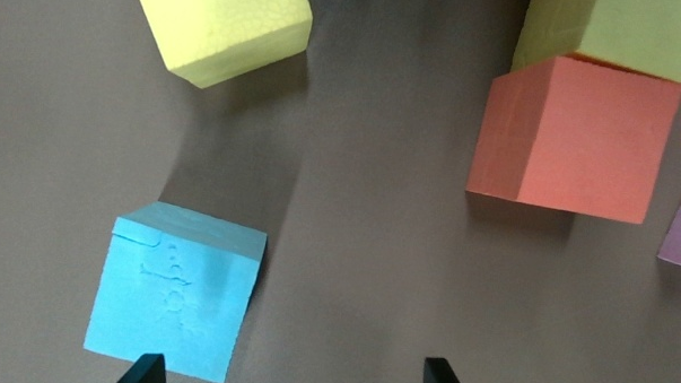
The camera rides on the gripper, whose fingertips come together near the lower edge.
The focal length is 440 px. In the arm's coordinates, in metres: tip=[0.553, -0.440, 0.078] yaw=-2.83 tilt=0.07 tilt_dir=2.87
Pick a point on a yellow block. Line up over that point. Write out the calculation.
Yellow block: pixel (225, 3)
Where the gripper would land: (296, 306)
Gap right in the picture ≈ -0.022 m
Gap up in the picture ≈ 0.141 m
Picture right, in the arm's axes = (cos(yaw), sin(yaw)) = (cos(-2.83), sin(-2.83)) = (-0.952, -0.307)
Picture up, in the arm's axes = (-sin(yaw), cos(yaw)) = (0.307, -0.952)
Move = gap right × picture right + gap up × picture up = -0.022 × (-0.952, -0.307) + 0.141 × (0.307, -0.952) = (0.064, -0.127) m
Goal = tip + move = (0.553, -0.440) + (0.064, -0.127) = (0.617, -0.567) m
Distance to move = √(0.064² + (-0.127)²) = 0.142 m
Lined up to begin with (within 0.02 m)? 0.142 ≥ 0.02, so no
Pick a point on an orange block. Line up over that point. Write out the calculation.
Orange block: pixel (574, 131)
Where the gripper would land: (296, 306)
Gap right in the picture ≈ 0.121 m
Gap up in the picture ≈ 0.091 m
Picture right, in the arm's axes = (cos(yaw), sin(yaw)) = (cos(-2.83), sin(-2.83)) = (-0.952, -0.307)
Picture up, in the arm's axes = (-sin(yaw), cos(yaw)) = (0.307, -0.952)
Move = gap right × picture right + gap up × picture up = 0.121 × (-0.952, -0.307) + 0.091 × (0.307, -0.952) = (-0.087, -0.124) m
Goal = tip + move = (0.553, -0.440) + (-0.087, -0.124) = (0.466, -0.564) m
Distance to move = √((-0.087)² + (-0.124)²) = 0.151 m
Lined up to begin with (within 0.02 m)? 0.151 ≥ 0.02, so no
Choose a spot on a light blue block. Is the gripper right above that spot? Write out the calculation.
Light blue block: pixel (180, 267)
Where the gripper would land: (296, 306)
Gap right in the picture ≈ -0.047 m
Gap up in the picture ≈ 0.038 m
Picture right, in the arm's axes = (cos(yaw), sin(yaw)) = (cos(-2.83), sin(-2.83)) = (-0.952, -0.307)
Picture up, in the arm's axes = (-sin(yaw), cos(yaw)) = (0.307, -0.952)
Move = gap right × picture right + gap up × picture up = -0.047 × (-0.952, -0.307) + 0.038 × (0.307, -0.952) = (0.056, -0.022) m
Goal = tip + move = (0.553, -0.440) + (0.056, -0.022) = (0.609, -0.462) m
Distance to move = √(0.056² + (-0.022)²) = 0.060 m
Lined up (within 0.02 m)? 0.060 ≥ 0.02, so no
